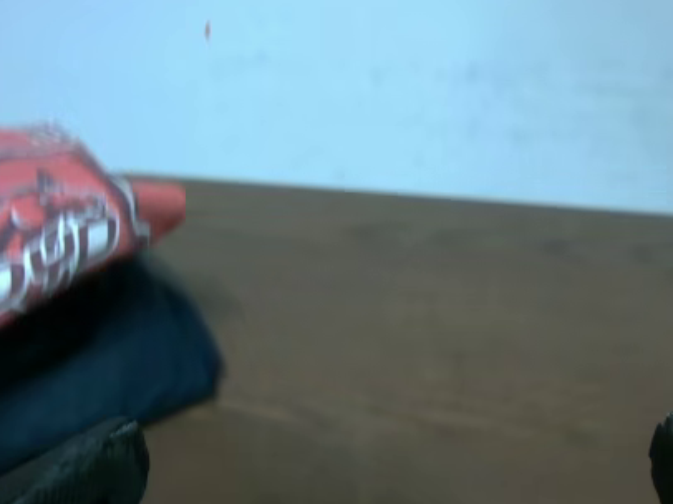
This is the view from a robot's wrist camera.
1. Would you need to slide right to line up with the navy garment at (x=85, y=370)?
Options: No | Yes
No
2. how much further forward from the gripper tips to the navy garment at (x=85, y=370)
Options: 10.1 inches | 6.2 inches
6.2 inches
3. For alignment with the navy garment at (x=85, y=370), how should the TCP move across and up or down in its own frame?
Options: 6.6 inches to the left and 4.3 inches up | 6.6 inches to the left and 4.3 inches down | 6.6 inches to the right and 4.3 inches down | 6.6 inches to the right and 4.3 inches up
6.6 inches to the left and 4.3 inches down
